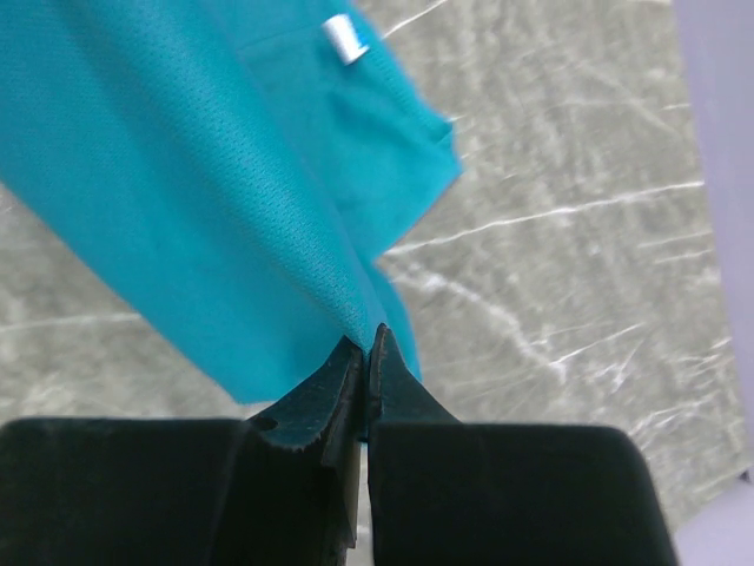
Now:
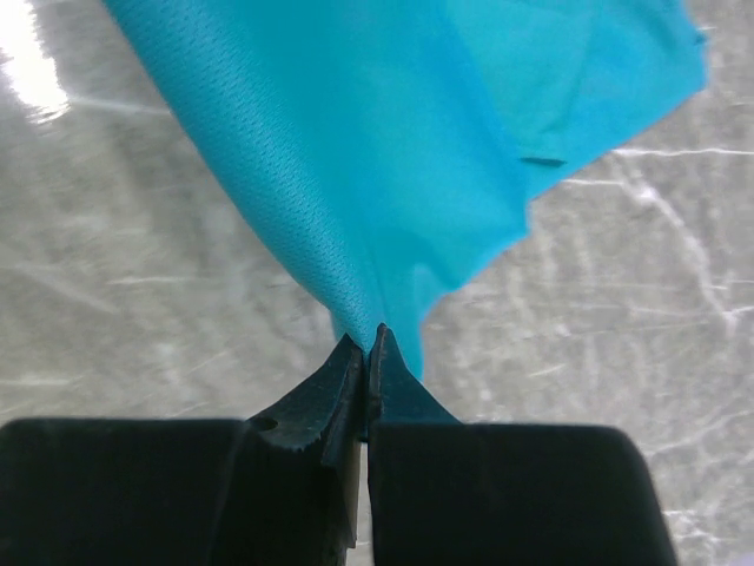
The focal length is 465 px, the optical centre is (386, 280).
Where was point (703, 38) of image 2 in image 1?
[453, 129]
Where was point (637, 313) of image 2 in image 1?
[455, 388]
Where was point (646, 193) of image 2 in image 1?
[431, 281]
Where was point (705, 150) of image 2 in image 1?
[485, 226]
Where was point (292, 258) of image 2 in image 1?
moved
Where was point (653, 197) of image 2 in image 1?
[440, 282]
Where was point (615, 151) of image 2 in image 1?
[387, 252]
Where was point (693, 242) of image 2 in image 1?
[497, 310]
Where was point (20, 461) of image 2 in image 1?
on the gripper
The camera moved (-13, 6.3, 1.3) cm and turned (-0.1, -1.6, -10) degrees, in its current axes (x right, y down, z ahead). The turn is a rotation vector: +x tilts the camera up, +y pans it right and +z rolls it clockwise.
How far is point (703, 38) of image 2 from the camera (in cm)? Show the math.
In image 1: (453, 129)
Lens distortion: small
Corrected for the turn = (453, 129) rotated by (0.1, 1.6, 10) degrees = (492, 142)
Disparity in x = 492 − 703 = -211 px
Pixels from centre = 492 − 386 = 106 px
Depth = (focal length × move right − pixels from centre × move ahead) / disparity = (465 × (-13) − 106 × 1.3) / (-211) = (-6045 − 137.8) / (-211) = -6182.8 / (-211) = 29.3 cm
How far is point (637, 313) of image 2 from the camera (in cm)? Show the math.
In image 1: (455, 388)
Lens distortion: small
Corrected for the turn = (455, 388) rotated by (0.1, 1.6, 10) degrees = (448, 399)
Disparity in x = 448 − 637 = -189 px
Pixels from centre = 448 − 386 = 62 px
Depth = (focal length × move right − pixels from centre × move ahead) / disparity = (465 × (-13) − 62 × 1.3) / (-189) = (-6045 − 80.6) / (-189) = -6125.6 / (-189) = 32.4 cm
